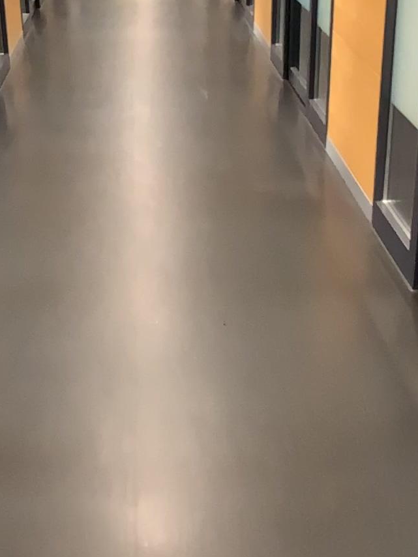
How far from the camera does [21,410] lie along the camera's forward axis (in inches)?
113

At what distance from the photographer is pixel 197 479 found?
257 cm

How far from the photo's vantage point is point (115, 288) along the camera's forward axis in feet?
11.9

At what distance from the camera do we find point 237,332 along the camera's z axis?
3.31m

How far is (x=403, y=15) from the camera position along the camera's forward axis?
12.3 feet

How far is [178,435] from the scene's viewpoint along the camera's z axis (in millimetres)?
2752

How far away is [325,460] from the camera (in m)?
2.65

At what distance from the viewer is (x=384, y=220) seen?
4.07 m

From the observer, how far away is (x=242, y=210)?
4331 mm
